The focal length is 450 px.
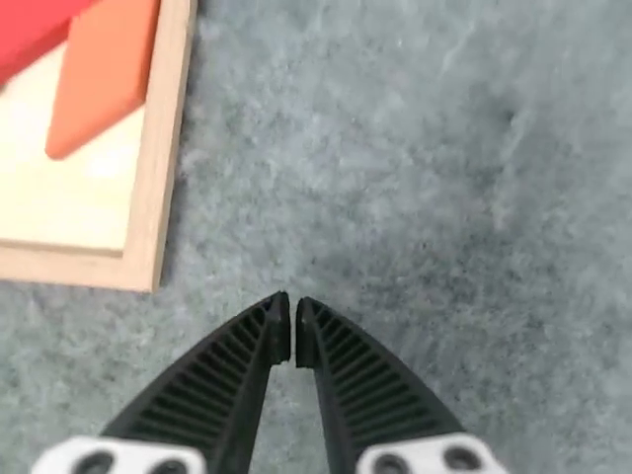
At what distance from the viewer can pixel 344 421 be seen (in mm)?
85

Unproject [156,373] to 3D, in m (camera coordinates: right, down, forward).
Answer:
(-0.051, 0.047, 0.149)

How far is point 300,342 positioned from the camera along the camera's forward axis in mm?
121

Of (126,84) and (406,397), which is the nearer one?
(406,397)

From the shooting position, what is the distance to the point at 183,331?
5.93 inches

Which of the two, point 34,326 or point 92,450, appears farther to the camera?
point 34,326

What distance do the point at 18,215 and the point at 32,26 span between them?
65 mm

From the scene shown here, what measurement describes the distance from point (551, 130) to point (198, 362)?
5.73 inches

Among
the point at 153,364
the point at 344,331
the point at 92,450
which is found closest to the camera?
the point at 92,450

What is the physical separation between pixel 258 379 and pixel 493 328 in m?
0.09

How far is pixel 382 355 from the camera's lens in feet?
0.33

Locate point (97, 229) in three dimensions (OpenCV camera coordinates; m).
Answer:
(-0.071, -0.001, 0.149)

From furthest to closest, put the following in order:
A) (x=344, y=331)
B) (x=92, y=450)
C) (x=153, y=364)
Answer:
(x=153, y=364)
(x=344, y=331)
(x=92, y=450)

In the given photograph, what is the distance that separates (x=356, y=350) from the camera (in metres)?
0.11

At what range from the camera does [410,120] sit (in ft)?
0.53

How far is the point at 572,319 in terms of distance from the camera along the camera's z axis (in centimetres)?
15.6

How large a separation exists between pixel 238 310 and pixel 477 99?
11.4 centimetres

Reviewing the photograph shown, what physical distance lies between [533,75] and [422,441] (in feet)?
0.47

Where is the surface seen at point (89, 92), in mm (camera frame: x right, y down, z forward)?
(-74, -47, 151)

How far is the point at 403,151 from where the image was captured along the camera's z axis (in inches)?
6.34

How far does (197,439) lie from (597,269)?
0.15 metres

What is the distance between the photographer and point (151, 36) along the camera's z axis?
155 mm

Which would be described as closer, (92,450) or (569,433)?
(92,450)
